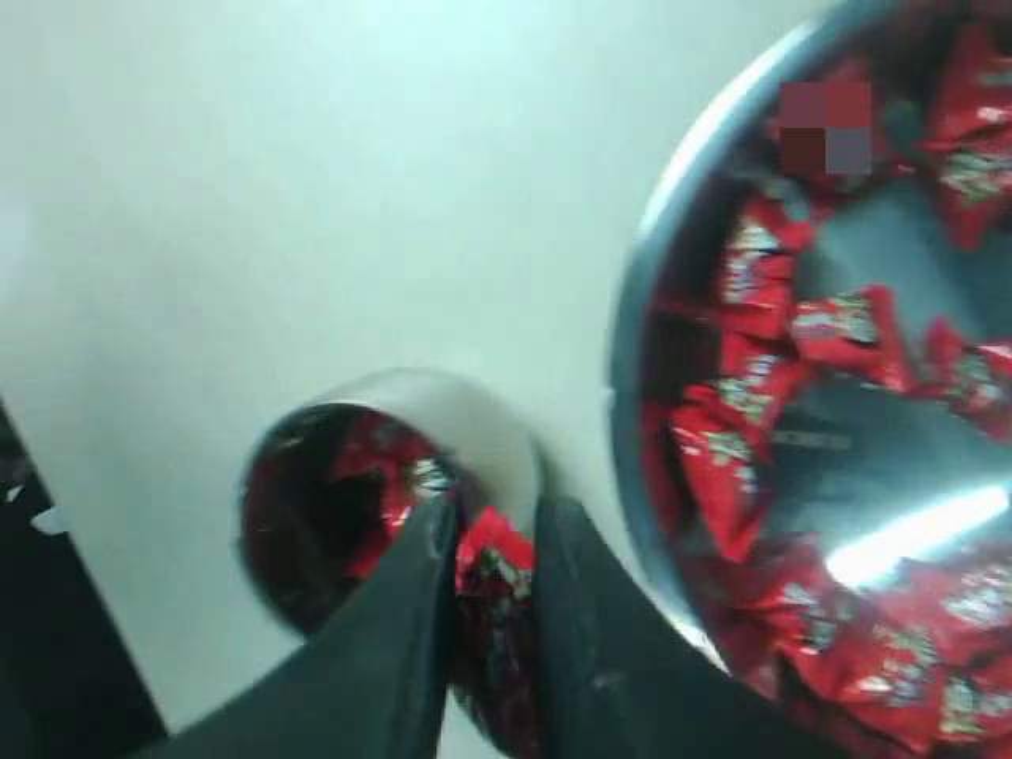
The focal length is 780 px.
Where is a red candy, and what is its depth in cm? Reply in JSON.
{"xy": [845, 332], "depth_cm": 21.2}
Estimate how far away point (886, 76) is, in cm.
20.9
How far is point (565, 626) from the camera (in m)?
0.086
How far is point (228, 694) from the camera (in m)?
0.299
